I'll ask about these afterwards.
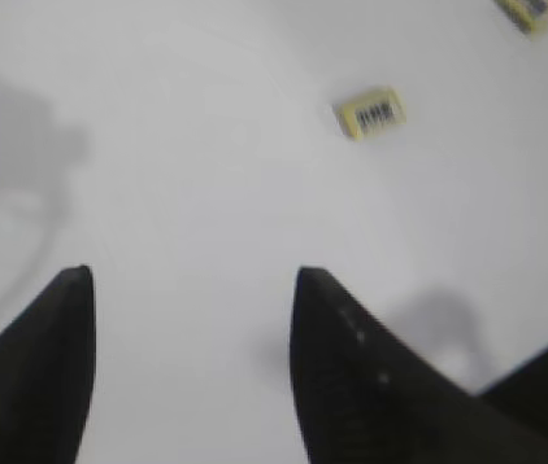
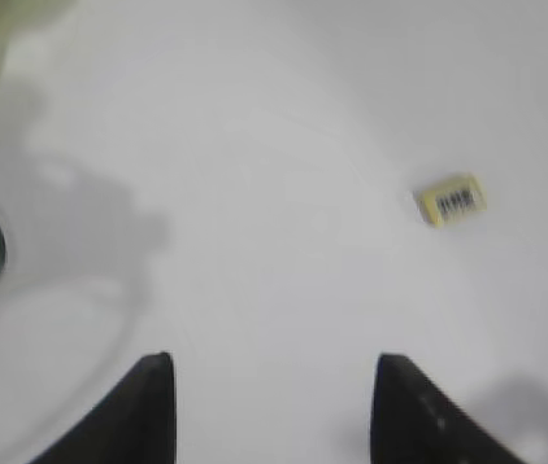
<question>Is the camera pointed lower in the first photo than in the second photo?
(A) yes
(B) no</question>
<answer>(A) yes</answer>
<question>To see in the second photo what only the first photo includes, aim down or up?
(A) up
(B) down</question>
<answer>(B) down</answer>
